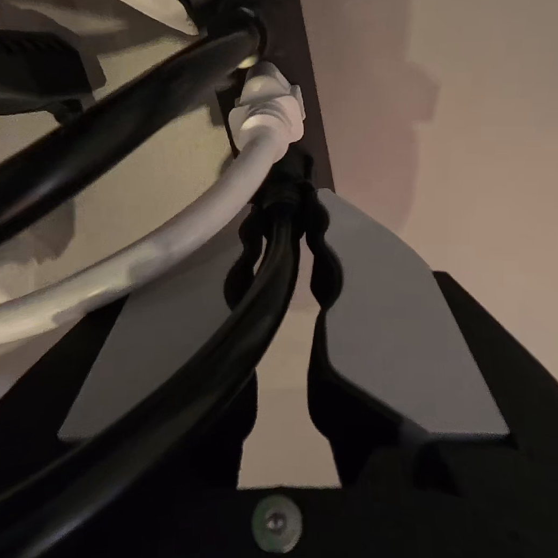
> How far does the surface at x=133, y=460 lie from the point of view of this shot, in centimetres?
7
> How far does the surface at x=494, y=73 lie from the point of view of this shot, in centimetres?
18
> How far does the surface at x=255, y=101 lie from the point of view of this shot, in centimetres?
12
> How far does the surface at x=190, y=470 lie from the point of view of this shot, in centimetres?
7
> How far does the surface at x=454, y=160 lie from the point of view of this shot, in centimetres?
20
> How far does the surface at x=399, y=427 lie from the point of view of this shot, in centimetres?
7
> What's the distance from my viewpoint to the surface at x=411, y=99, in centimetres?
18
